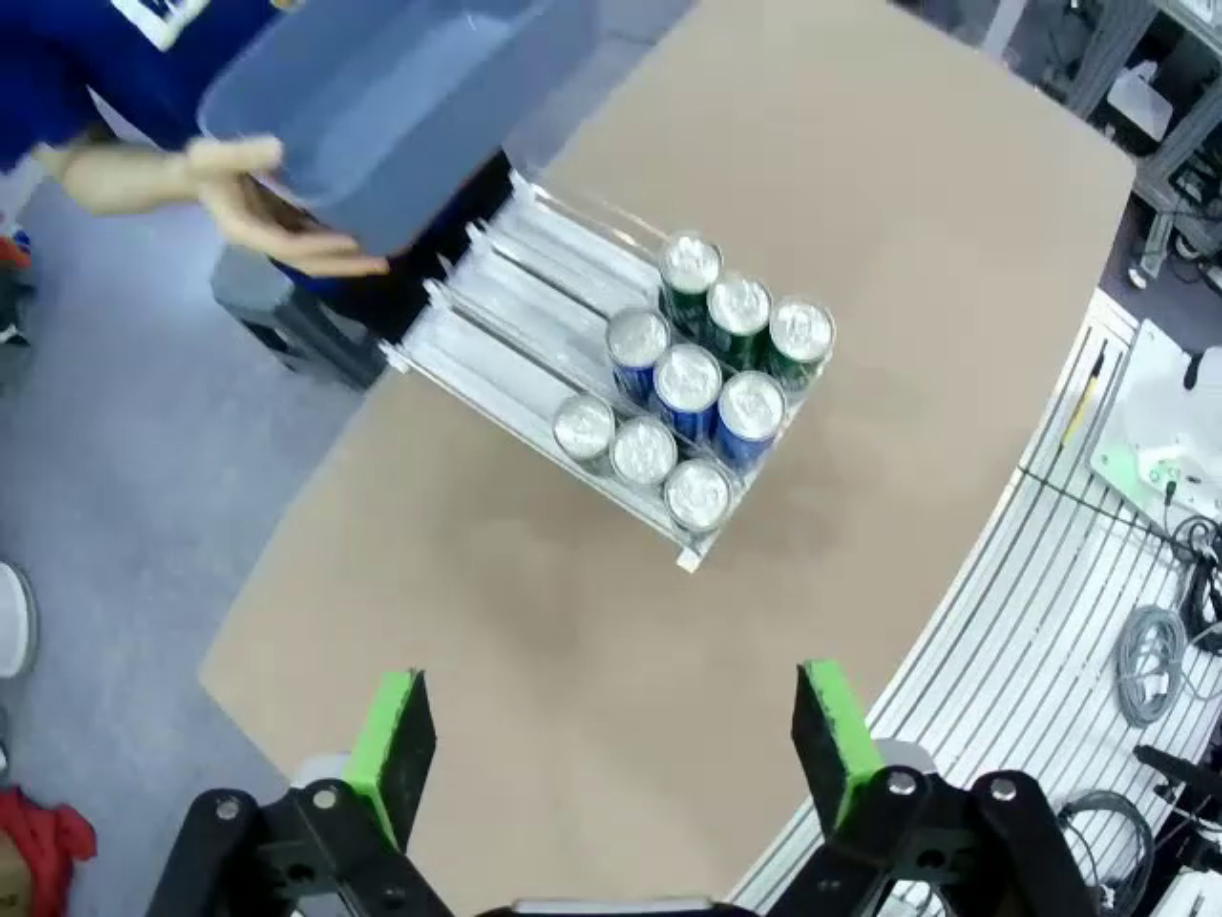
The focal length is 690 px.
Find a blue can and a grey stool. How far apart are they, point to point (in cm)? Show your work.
Blue can: pixel (638, 333), depth ≈ 53.1 cm
Grey stool: pixel (316, 342), depth ≈ 142.7 cm
Offset across the image ≈ 70.5 cm
Depth offset = 142.7 - 53.1 = 89.6 cm
Total distance = sqrt(offset across the image^2 + depth offset^2) = sqrt(70.5^2 + 89.6^2) = 114.0 cm
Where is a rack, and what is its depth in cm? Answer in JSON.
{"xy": [510, 333], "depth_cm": 68.9}
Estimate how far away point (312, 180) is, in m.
0.469
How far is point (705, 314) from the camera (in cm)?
55.9
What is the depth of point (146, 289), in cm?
182.6
